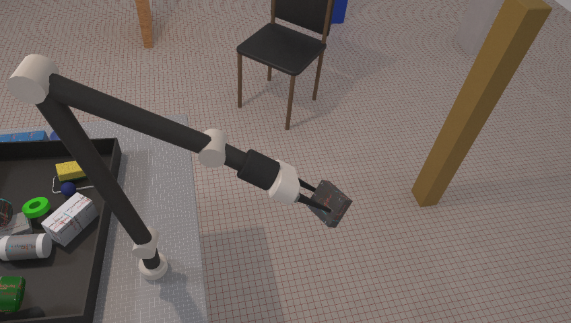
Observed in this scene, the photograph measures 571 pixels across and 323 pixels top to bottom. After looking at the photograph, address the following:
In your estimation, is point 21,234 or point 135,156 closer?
point 21,234

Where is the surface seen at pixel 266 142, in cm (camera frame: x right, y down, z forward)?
(-12.2, -12.2, 261.2)

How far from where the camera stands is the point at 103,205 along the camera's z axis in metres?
1.178

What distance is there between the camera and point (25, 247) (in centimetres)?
108.4

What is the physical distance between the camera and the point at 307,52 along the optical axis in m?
2.513

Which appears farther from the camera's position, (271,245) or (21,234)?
(271,245)

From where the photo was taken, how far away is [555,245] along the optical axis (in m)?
2.255

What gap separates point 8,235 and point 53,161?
325 mm

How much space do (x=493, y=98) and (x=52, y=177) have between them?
1.756 m

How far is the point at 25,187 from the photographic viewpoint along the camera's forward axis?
1286 mm

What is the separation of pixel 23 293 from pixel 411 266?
1702 millimetres

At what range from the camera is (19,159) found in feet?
4.456

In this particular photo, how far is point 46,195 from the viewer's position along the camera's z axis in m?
1.272

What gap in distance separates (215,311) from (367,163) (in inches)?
49.96

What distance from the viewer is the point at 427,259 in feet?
6.984

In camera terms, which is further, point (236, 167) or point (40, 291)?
point (40, 291)

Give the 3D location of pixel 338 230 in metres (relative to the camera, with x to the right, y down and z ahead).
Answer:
(0.284, 0.371, 2.205)
